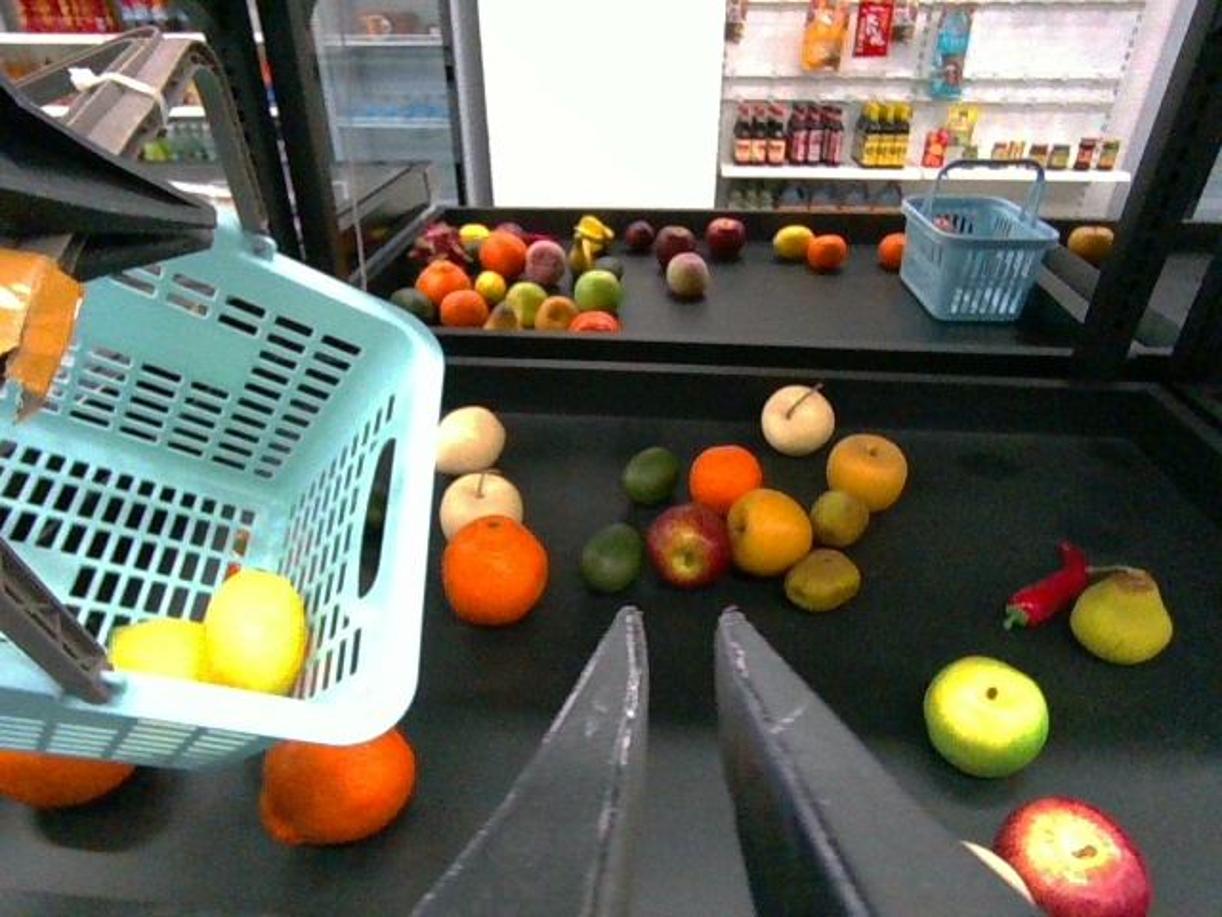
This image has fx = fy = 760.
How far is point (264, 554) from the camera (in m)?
0.562
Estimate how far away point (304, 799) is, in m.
0.489
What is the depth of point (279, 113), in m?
0.912
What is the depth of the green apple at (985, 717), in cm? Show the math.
Physical size ≈ 8.8 cm
Edge pixels: (957, 767), (1014, 667)
Size in the image = √((1014 − 957)² + (767 − 667)²) = 115 px
Distance = focal length × physical size ÷ size in the image = 760 × 8.8 ÷ 115 = 58.2 cm
